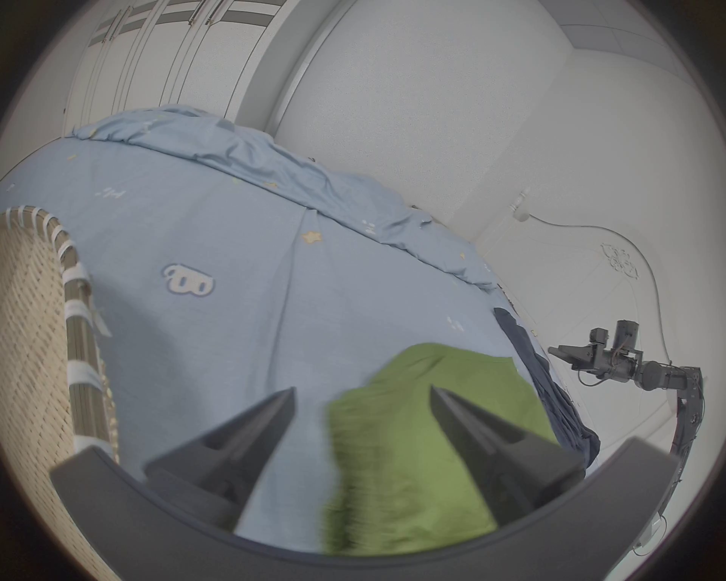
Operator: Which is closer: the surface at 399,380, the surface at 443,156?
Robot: The surface at 399,380 is nearer.
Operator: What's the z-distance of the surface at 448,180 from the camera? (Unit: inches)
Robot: That's 53.4 in.
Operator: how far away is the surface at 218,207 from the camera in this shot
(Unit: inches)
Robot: Depth: 8.9 in.
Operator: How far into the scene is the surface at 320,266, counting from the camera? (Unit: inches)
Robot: Estimated at 10.1 in.
